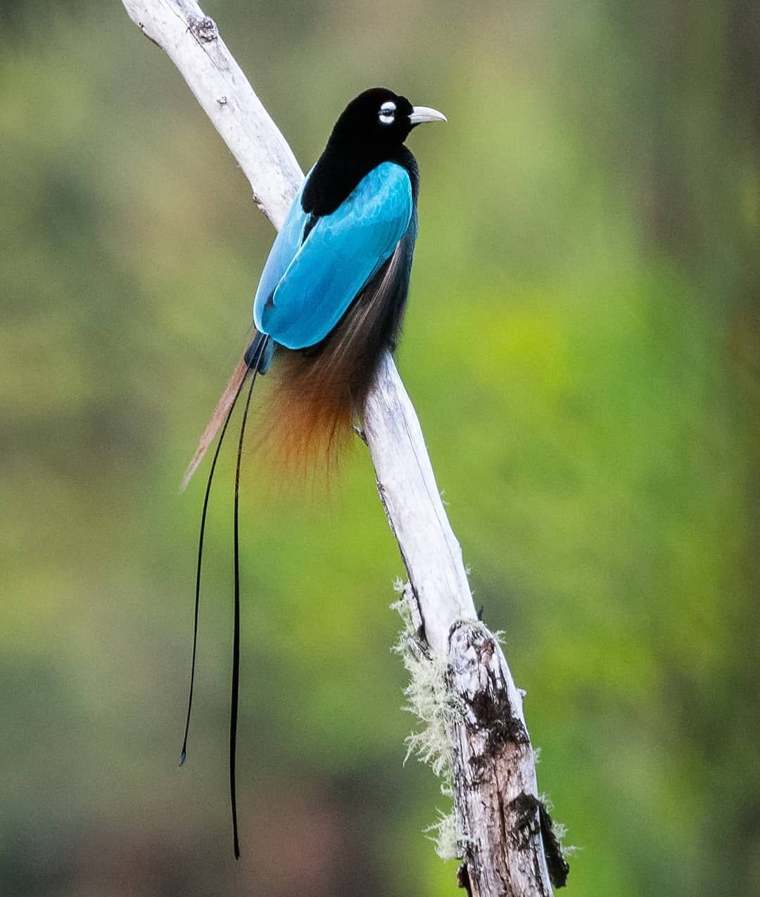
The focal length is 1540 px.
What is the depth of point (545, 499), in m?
1.46
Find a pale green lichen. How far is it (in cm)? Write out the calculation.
Position in the image: (431, 717)
Edges: (399, 580), (452, 857)
Apparent span = √((452 − 399)² + (857 − 580)²) = 282 px
Physical span ≈ 21.0 cm
Depth = focal length × physical span ÷ apparent span = 1540 × 21.0 ÷ 282 = 114.7 cm
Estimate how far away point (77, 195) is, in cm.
143.8
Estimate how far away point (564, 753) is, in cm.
142.7
